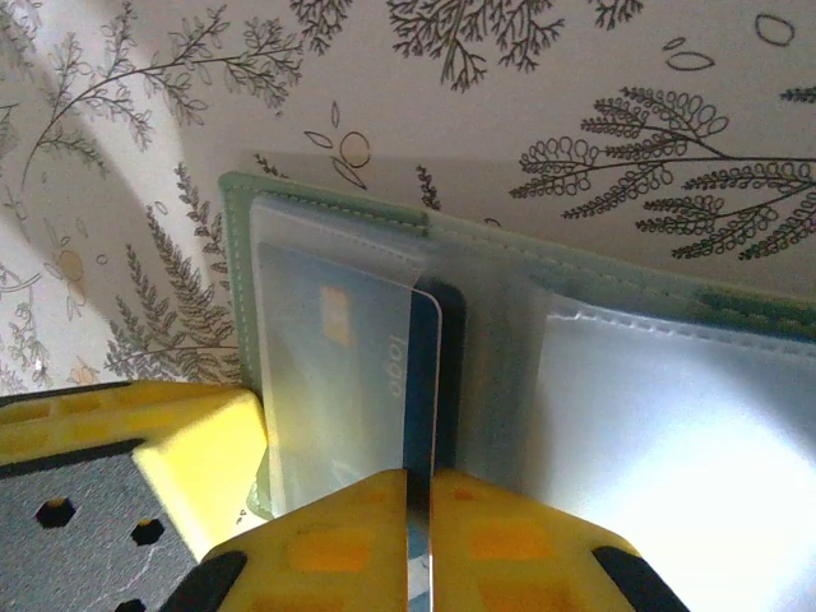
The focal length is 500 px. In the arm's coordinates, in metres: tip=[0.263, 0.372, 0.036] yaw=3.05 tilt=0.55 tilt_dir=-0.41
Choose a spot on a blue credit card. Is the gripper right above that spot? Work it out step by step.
Blue credit card: at (339, 370)
Spot straight below the gripper: (445, 464)
Offset right in the image ≈ -0.027 m
Offset up in the image ≈ 0.016 m
Image right, in the arm's axes = (cos(yaw), sin(yaw)) = (cos(3.05), sin(3.05)) = (-0.996, 0.091)
Image up, in the arm's axes = (-sin(yaw), cos(yaw)) = (-0.091, -0.996)
Move = offset right · image right + offset up · image up = -0.027 · (-0.996, 0.091) + 0.016 · (-0.091, -0.996) = (0.025, -0.018) m
Goal = tip + move = (0.263, 0.372) + (0.025, -0.018) = (0.288, 0.354) m
Length of the move = √(0.025² + (-0.018)²) = 0.031 m
Lined up (within 0.02 m)? 0.031 ≥ 0.02, so no
